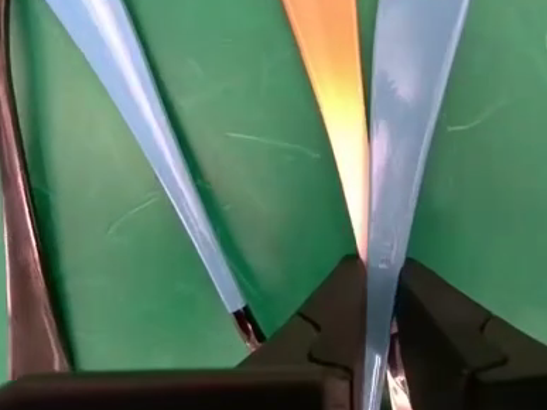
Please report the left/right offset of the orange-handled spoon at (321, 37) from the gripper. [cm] 1.4 cm to the left
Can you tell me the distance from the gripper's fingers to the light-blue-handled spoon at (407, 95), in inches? 1.7 in
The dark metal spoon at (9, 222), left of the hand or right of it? Left
